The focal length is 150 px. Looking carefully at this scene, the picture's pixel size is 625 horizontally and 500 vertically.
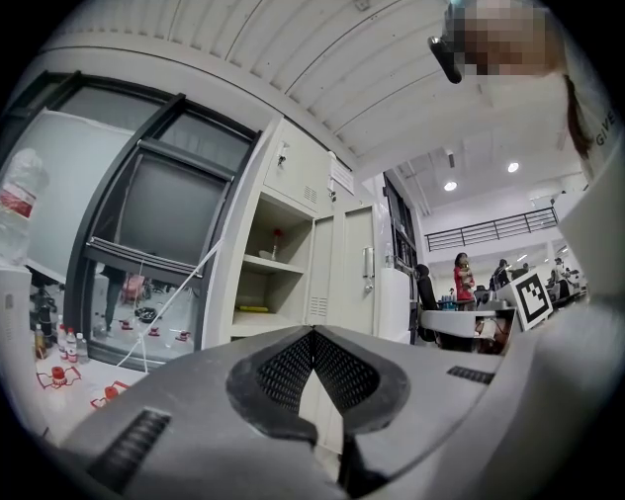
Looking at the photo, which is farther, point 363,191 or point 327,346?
point 363,191

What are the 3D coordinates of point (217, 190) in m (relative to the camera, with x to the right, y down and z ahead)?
(-0.802, -0.501, 1.076)

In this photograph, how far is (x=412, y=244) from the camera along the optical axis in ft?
15.035

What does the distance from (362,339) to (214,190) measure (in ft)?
4.630

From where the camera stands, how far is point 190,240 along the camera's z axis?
0.914 meters

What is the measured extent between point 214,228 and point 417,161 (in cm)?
565.1

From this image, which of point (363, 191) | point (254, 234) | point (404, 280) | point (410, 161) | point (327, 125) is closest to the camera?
point (254, 234)

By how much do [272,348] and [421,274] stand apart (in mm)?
1916

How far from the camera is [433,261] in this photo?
509.6cm

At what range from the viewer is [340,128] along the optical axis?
4.910ft

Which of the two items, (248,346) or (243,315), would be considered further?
(243,315)

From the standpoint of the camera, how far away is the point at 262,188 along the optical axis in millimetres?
476

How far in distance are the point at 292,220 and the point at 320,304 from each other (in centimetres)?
40.1

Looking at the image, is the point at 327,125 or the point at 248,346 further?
the point at 327,125

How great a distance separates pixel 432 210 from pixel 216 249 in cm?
772.6

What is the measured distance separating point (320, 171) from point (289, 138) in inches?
8.79

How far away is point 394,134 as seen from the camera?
1423 millimetres

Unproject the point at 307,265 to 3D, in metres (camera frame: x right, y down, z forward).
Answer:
(-0.022, 0.062, 0.598)

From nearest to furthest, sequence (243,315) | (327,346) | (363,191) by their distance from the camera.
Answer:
(327,346) < (243,315) < (363,191)

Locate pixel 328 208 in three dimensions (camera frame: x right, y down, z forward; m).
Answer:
(0.078, -0.197, 0.696)

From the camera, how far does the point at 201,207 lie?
0.987 meters

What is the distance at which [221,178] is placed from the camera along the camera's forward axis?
1.035 m

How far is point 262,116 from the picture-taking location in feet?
3.729
